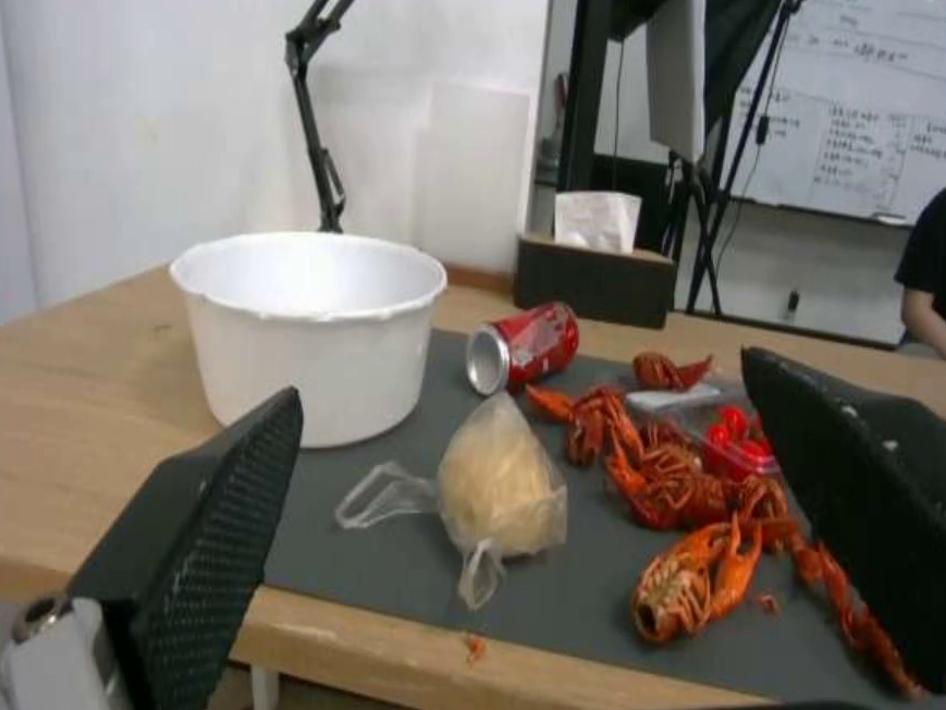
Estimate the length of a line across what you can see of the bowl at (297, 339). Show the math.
Real size ~ 18.5 cm
Opposite edges: (194, 339), (428, 339)
Size in the image = 428 - 194 = 234 px
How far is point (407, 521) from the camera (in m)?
0.366
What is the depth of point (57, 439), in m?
0.410
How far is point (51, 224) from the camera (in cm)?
101.0
